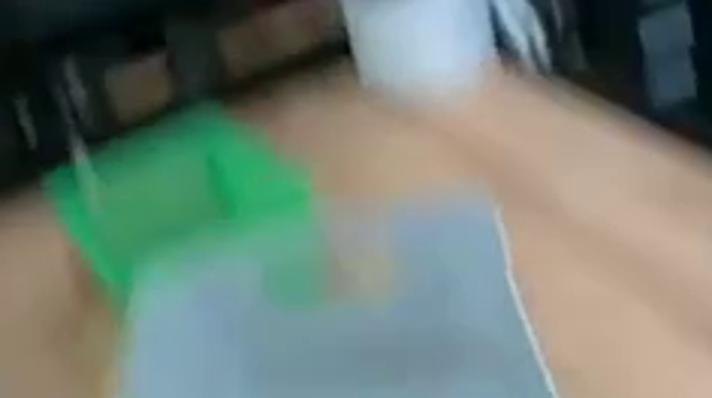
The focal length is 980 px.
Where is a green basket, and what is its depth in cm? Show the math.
Position in the image: (191, 182)
Edges: (79, 244), (272, 152)
Apparent size = sqrt((272 - 79)^2 + (244 - 152)^2) = 214 px
Real size: about 14.2 cm
Depth = focal length * real size / apparent size = 980 * 14.2 / 214 = 65.0 cm
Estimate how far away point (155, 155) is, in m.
0.671
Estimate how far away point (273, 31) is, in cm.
91.8
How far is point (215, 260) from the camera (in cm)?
41.3
